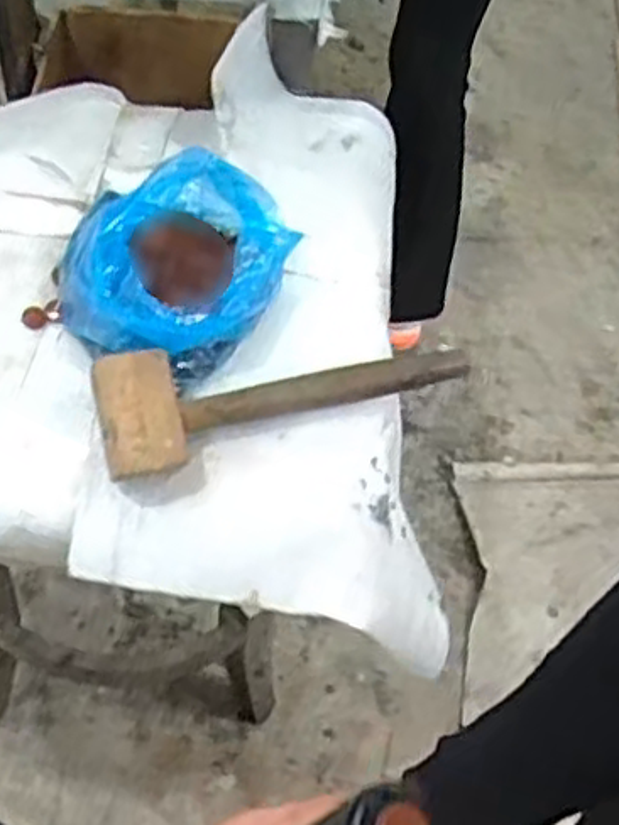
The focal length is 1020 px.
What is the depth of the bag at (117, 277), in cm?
83.6
